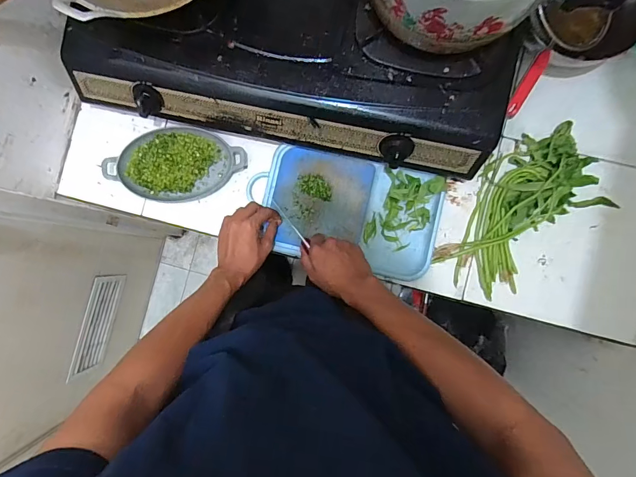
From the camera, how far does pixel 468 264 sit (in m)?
0.686

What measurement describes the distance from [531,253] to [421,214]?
0.199 metres

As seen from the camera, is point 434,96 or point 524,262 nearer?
point 434,96

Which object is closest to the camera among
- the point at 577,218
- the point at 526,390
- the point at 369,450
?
the point at 369,450

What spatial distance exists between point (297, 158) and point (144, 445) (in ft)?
1.654

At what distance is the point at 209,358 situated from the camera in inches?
14.52

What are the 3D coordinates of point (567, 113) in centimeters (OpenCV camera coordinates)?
(42.7, -21.6, 69.9)

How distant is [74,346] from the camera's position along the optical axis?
100.0 centimetres

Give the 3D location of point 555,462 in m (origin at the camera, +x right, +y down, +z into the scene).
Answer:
(0.185, 0.176, 0.317)

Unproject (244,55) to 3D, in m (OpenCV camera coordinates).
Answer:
(-0.115, -0.283, 0.581)

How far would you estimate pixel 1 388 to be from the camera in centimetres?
79.3

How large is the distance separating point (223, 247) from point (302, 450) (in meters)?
0.367

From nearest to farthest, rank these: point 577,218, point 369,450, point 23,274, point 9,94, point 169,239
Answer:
point 369,450 → point 9,94 → point 577,218 → point 23,274 → point 169,239

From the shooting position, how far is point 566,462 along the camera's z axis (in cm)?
31.9

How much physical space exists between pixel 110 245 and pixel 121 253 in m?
0.086

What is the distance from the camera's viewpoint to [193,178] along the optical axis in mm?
677

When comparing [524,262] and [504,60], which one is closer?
[504,60]

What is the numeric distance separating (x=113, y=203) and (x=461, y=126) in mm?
618

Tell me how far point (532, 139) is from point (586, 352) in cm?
43.3

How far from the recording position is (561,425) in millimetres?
844

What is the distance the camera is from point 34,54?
56.2 cm

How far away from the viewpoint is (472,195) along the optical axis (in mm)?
693

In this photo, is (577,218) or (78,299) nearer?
(577,218)
